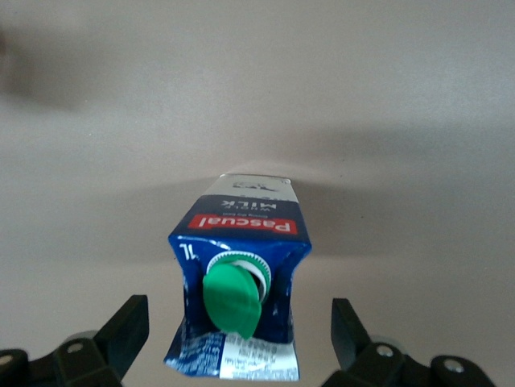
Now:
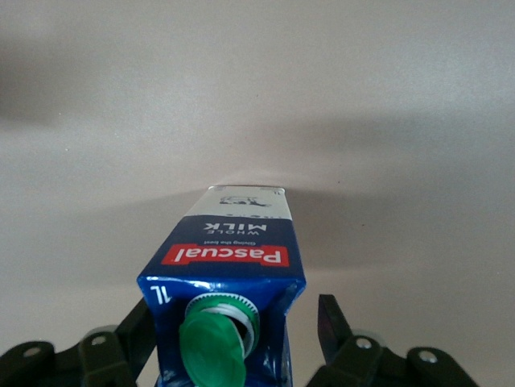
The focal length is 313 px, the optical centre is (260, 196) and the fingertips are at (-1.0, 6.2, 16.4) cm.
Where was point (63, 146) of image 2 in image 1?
[88, 131]
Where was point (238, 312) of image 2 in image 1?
[254, 267]
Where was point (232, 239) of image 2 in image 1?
[247, 213]
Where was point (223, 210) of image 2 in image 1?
[236, 191]
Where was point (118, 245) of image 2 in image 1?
[133, 226]
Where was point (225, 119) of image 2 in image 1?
[239, 113]
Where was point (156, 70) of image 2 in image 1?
[177, 64]
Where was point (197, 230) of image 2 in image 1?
[216, 205]
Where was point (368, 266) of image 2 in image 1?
[366, 255]
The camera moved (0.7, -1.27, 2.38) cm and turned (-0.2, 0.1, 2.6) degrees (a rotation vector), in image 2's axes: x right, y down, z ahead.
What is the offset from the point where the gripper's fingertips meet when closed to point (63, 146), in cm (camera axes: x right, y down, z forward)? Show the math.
Same point in image 1: (88, 131)
Lens distortion: small
With the camera's turn undone = (88, 131) rotated by (0.2, -0.1, -2.6) degrees = (84, 138)
Disparity in x = 84 - 63 = 21 px
Pixels from centre = 84 - 260 = -176 px
Depth = (focal length * move right - pixels from centre * move ahead) / disparity = (313 * 0.7 - (-176) * 2.38) / 21 = (219.1 - (-418.88)) / 21 = 637.98 / 21 = 30.4 cm
Right of the camera: about -19.3 cm
Down from the camera: about -5.0 cm
Offset = (right, down, depth) - fingertips = (-19.3, -5.0, 30.4) - (-1.0, 6.2, 16.4) = (-18.3, -11.2, 14.0) cm
Between the fingers? no
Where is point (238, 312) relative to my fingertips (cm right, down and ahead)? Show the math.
Same point in image 1: (254, 267)
Lens distortion: small
With the camera's turn undone = (254, 267) rotated by (0.2, -0.1, -2.6) degrees = (257, 266)
Disparity in y = 266 - 312 = -46 px
Pixels from centre = 266 - 196 = 70 px
Depth = (focal length * move down - pixels from centre * move ahead) / disparity = (313 * (-1.27) - 70 * 2.38) / (-46) = (-397.51 - 166.6) / (-46) = -564.11 / (-46) = 12.3 cm
Right of the camera = (x - centre x) * depth / focal length = (238 - 260) * 12.3 / 313 = -0.9 cm
Down from the camera = (y - centre y) * depth / focal length = (312 - 196) * 12.3 / 313 = 4.6 cm
Offset = (right, down, depth) - fingertips = (-0.9, 4.6, 12.3) - (-1.0, 6.2, 16.4) = (0.1, -1.6, -4.1) cm
Between the fingers? no
